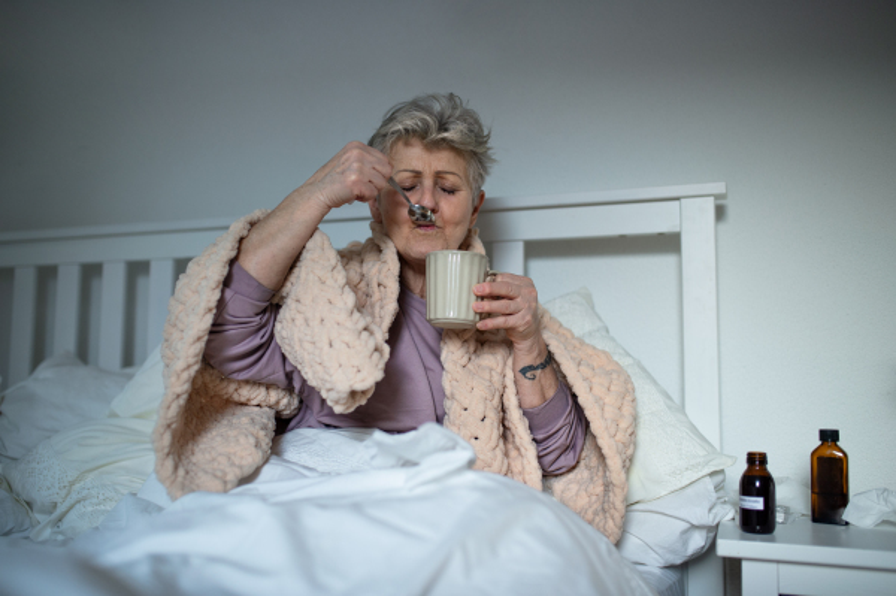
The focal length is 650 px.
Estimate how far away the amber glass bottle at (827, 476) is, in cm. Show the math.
Endpoints: (829, 429), (829, 523)
Real span ≈ 16.4 cm
Span in the image = 523 - 429 = 94 px
Depth = focal length · real span / span in the image = 650 · 16.4 / 94 = 113.4 cm
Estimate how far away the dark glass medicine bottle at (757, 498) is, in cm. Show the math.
Endpoints: (757, 451), (757, 533)
Real span ≈ 12.9 cm
Span in the image = 533 - 451 = 82 px
Depth = focal length · real span / span in the image = 650 · 12.9 / 82 = 102.3 cm
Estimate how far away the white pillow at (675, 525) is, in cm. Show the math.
Endpoints: (618, 549), (730, 505)
Real span ≈ 19.4 cm
Span in the image = √((730 - 618)² + (549 - 505)²) = 120 px
Depth = focal length · real span / span in the image = 650 · 19.4 / 120 = 105.1 cm
